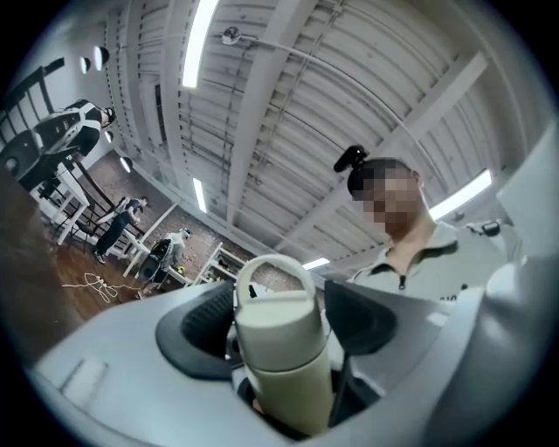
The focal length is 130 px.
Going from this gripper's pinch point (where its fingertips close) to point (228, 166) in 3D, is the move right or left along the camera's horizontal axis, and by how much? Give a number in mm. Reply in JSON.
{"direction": "left", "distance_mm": 1015}

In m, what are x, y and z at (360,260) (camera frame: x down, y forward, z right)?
(0.984, 2.656, 1.819)

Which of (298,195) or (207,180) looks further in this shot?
(207,180)

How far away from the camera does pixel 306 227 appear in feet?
7.957

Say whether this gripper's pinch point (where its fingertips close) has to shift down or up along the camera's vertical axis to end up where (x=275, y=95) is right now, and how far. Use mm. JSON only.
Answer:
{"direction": "up", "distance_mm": 1483}

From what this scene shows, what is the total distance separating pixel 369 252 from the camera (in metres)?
2.492

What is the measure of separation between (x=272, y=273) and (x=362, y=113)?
13.573 feet

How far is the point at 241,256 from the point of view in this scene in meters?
3.690

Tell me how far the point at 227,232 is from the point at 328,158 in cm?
337.8

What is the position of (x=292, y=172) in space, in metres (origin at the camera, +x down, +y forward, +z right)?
(-0.699, 1.969, 0.182)

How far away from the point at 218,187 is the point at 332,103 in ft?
9.310

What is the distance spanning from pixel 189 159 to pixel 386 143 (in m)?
3.657

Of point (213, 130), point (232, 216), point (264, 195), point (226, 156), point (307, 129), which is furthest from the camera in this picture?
point (232, 216)

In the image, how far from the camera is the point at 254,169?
7.216ft

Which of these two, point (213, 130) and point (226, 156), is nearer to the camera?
point (213, 130)

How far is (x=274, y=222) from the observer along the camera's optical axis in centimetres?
319.2

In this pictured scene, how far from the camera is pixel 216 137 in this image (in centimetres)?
194.0

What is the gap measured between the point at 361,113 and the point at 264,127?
119.8cm

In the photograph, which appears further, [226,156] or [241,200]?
[241,200]

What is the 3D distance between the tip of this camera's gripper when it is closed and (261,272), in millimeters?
3985

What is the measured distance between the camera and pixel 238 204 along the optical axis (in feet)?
9.863

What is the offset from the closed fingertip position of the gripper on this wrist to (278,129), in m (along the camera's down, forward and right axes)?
(-1.206, 1.427, -0.037)

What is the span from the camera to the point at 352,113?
1.072 meters

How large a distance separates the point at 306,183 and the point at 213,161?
190.9cm

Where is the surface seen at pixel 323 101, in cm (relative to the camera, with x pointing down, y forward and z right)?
(-124.2, 110.1, 46.2)

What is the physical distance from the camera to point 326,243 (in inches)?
118.10

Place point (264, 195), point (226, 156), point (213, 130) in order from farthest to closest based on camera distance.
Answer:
point (264, 195), point (226, 156), point (213, 130)
